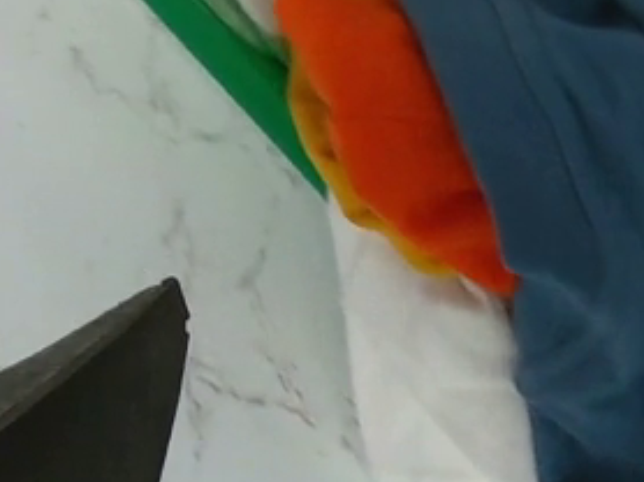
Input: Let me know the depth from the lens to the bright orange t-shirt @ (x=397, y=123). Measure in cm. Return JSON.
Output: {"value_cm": 21.9}
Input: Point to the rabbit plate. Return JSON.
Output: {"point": null}
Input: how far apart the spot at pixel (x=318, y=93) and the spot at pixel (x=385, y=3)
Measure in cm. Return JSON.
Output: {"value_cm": 3.6}
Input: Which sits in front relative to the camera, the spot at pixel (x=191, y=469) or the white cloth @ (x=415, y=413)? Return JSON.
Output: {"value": "white cloth @ (x=415, y=413)"}
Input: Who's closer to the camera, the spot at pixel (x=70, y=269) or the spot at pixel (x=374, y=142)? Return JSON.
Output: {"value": "spot at pixel (x=374, y=142)"}
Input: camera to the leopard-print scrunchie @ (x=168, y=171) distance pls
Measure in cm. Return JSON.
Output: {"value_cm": null}
